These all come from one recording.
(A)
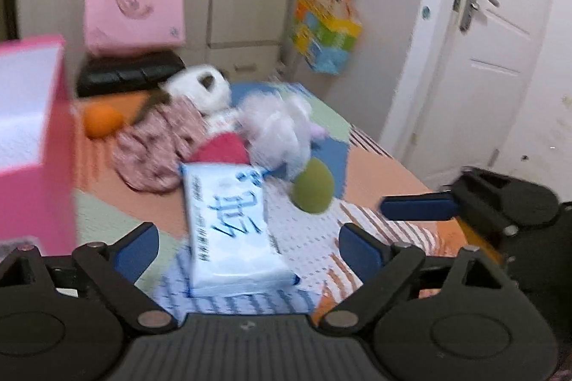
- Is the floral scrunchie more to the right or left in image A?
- Left.
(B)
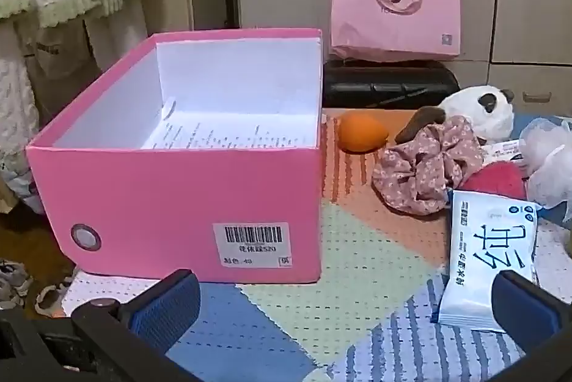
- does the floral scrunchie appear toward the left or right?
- Right.
